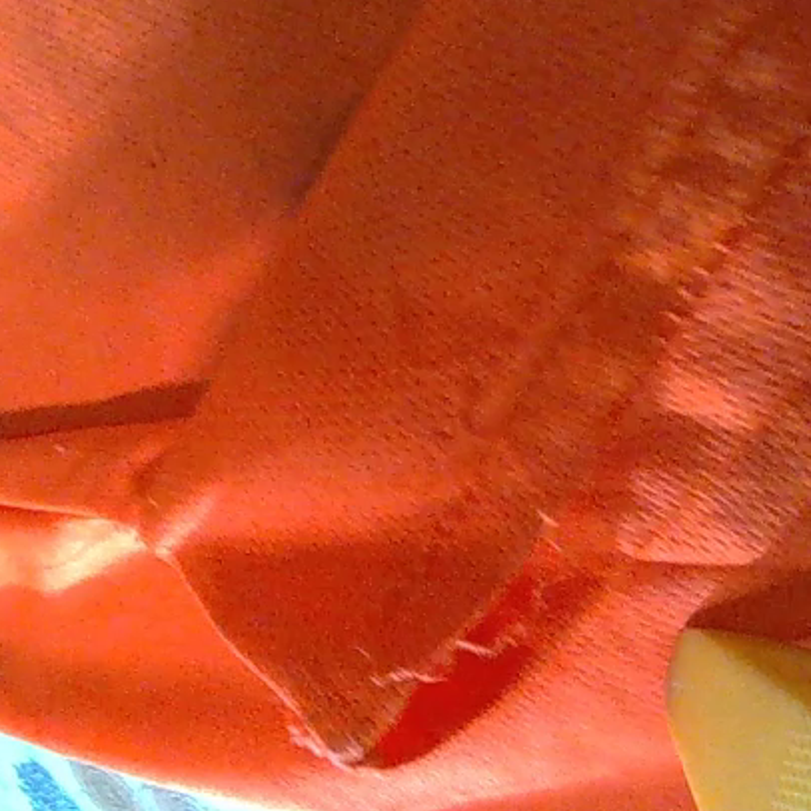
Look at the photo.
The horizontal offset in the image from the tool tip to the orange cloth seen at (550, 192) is 1.0 inches to the right.
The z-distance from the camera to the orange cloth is 3.4 inches.
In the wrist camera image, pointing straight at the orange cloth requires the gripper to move up.
